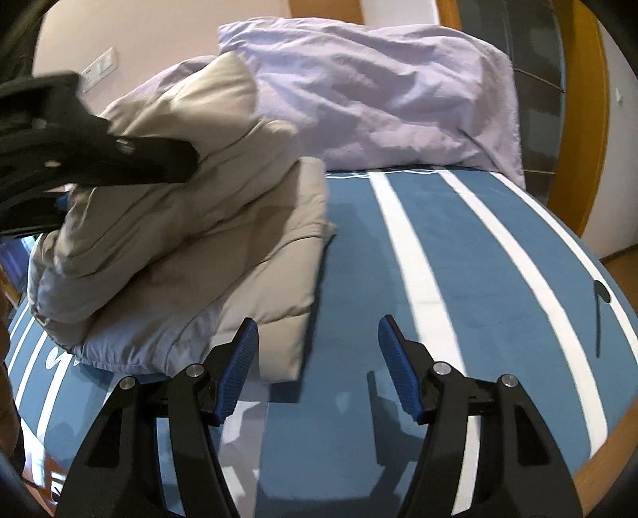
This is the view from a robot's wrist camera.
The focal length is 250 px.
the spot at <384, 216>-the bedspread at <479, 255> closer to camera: bedspread at <479, 255>
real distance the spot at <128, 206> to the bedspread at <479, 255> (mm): 286
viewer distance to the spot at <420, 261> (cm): 21.8
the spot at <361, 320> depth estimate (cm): 17.8
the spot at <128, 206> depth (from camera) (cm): 9.4
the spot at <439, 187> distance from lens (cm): 34.0
